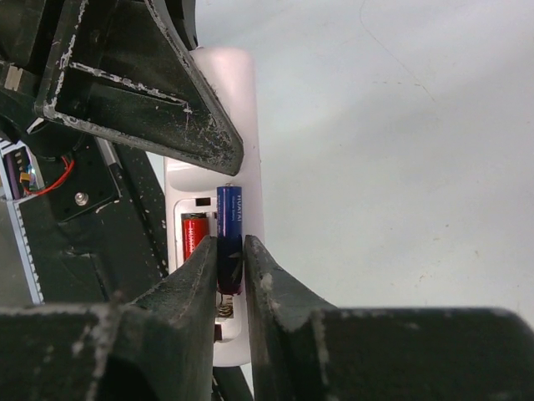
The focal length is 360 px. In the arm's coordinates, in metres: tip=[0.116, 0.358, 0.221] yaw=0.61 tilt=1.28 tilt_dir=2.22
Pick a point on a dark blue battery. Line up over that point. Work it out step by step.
Dark blue battery: pixel (230, 252)
Where the gripper would land: (231, 243)
Offset right in the picture ~ 0.001 m
Offset up in the picture ~ -0.007 m
Picture right, in the arm's axes = (cos(yaw), sin(yaw)) = (cos(0.61), sin(0.61)) = (0.820, 0.573)
Picture up, in the arm's axes = (-sin(yaw), cos(yaw)) = (-0.573, 0.820)
Move = offset right * picture right + offset up * picture up = 0.001 * (0.820, 0.573) + (-0.007) * (-0.573, 0.820) = (0.005, -0.005) m
Goal = tip + move = (0.116, 0.358) + (0.005, -0.005) = (0.121, 0.353) m
Distance to move = sqrt(0.005**2 + (-0.005)**2) = 0.007 m
Lined up before moving (within 0.02 m)? 0.007 < 0.02, so yes
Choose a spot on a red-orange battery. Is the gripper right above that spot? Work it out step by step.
Red-orange battery: pixel (196, 221)
Where the gripper would land: (231, 243)
Offset right in the picture ~ -0.015 m
Offset up in the picture ~ 0.009 m
Picture right, in the arm's axes = (cos(yaw), sin(yaw)) = (cos(0.61), sin(0.61)) = (0.820, 0.573)
Picture up, in the arm's axes = (-sin(yaw), cos(yaw)) = (-0.573, 0.820)
Move = offset right * picture right + offset up * picture up = -0.015 * (0.820, 0.573) + 0.009 * (-0.573, 0.820) = (-0.017, -0.001) m
Goal = tip + move = (0.116, 0.358) + (-0.017, -0.001) = (0.099, 0.357) m
Distance to move = sqrt((-0.017)**2 + (-0.001)**2) = 0.017 m
Lined up (within 0.02 m)? 0.017 < 0.02, so yes
